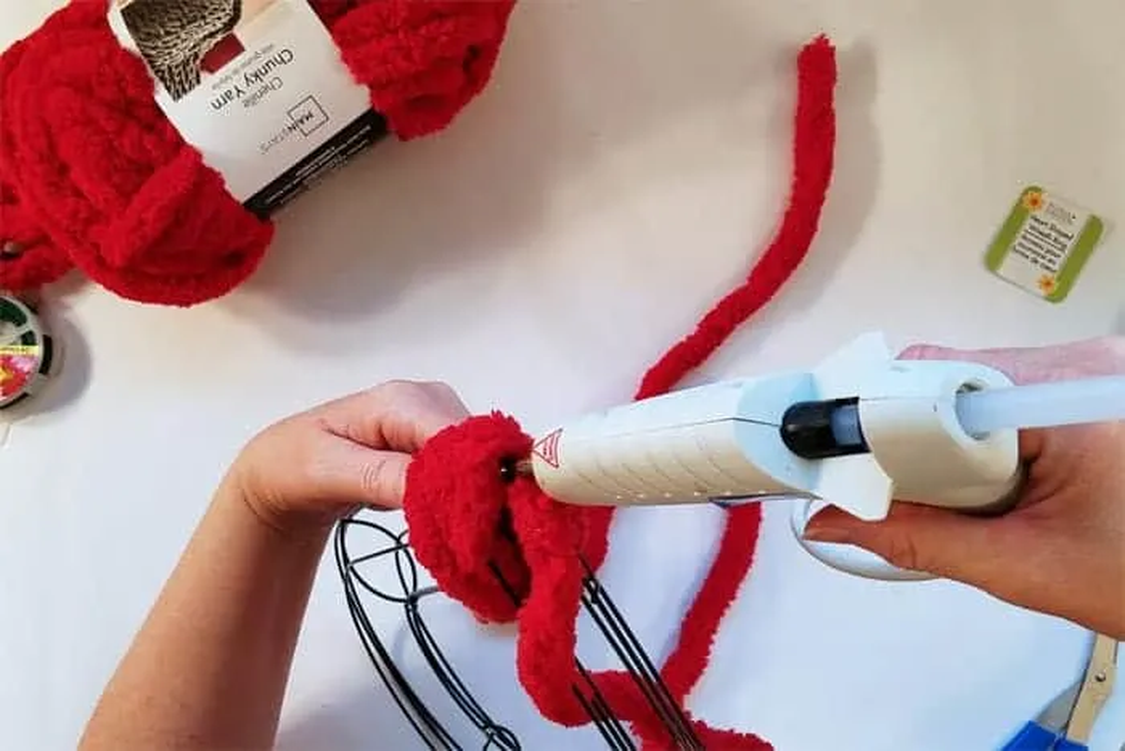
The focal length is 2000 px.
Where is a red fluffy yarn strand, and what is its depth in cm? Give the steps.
Location: (791, 227)
Edge pixels: (656, 394), (833, 50)
Size in pixels = √((833 − 656)² + (394 − 50)²) = 387 px
Actual size ≈ 19.3 cm
Distance from the camera = focal length × actual size / size in pixels = 2000 × 19.3 / 387 = 99.7 cm
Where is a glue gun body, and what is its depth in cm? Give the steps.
Location: (796, 441)
Edge pixels: (531, 460), (1013, 431)
Size in pixels = √((1013 − 531)² + (460 − 431)²) = 483 px
Actual size ≈ 15.4 cm
Distance from the camera = focal length × actual size / size in pixels = 2000 × 15.4 / 483 = 63.8 cm
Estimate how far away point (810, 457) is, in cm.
63.9
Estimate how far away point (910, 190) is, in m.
1.020
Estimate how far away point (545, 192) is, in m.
1.012
